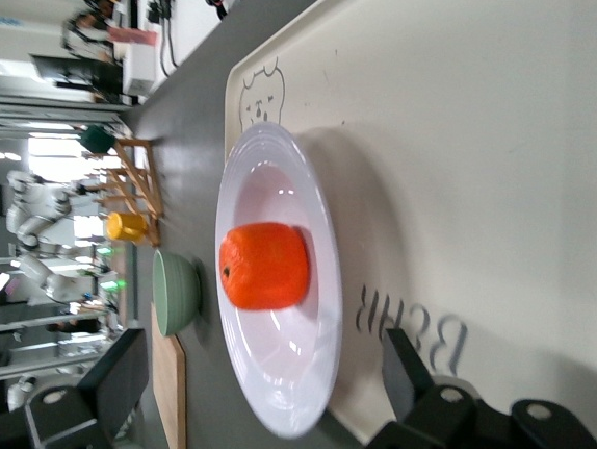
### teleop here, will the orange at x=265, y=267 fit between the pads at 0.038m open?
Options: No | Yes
No

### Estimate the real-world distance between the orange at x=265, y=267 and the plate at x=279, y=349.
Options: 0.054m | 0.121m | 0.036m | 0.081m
0.081m

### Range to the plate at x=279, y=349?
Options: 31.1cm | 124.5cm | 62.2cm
31.1cm

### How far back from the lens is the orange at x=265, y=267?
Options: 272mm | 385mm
272mm

